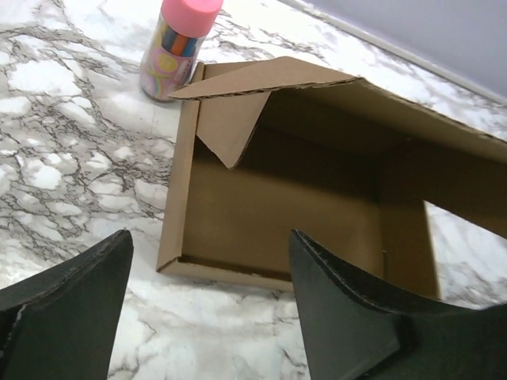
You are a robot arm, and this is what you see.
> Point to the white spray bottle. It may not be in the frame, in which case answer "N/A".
N/A
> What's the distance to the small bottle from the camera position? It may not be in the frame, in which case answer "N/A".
28.2 cm or so.
